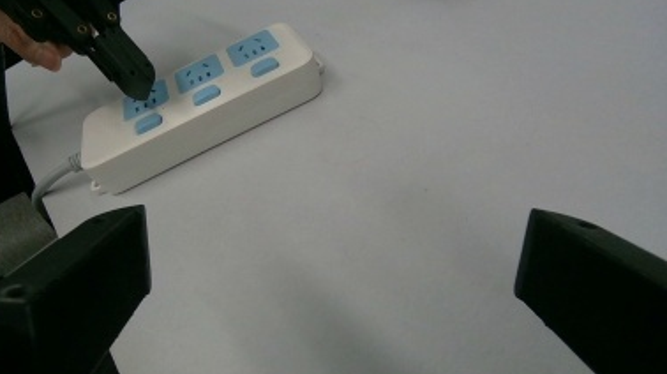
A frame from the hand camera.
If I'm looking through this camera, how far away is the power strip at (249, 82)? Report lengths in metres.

0.246 metres

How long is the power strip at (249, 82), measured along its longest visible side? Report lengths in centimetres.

16.4 centimetres

